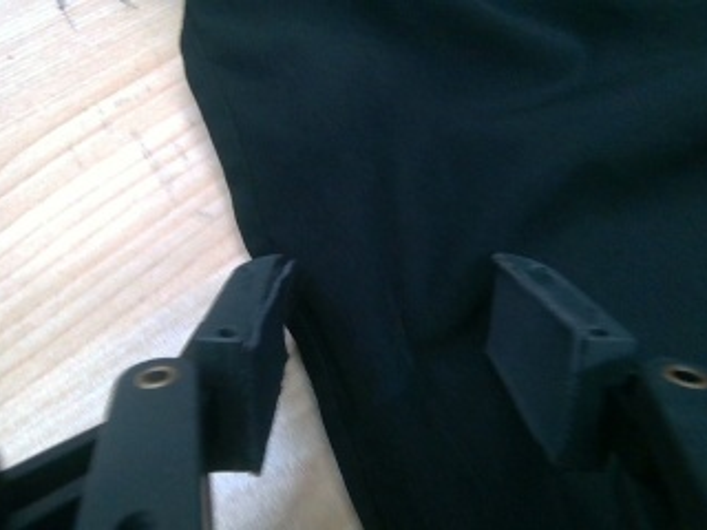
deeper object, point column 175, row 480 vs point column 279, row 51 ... point column 279, row 51
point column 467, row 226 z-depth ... 113 mm
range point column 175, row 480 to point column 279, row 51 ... 131 mm
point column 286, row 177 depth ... 123 mm
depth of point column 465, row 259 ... 107 mm
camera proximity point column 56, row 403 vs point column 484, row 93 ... point column 56, row 403
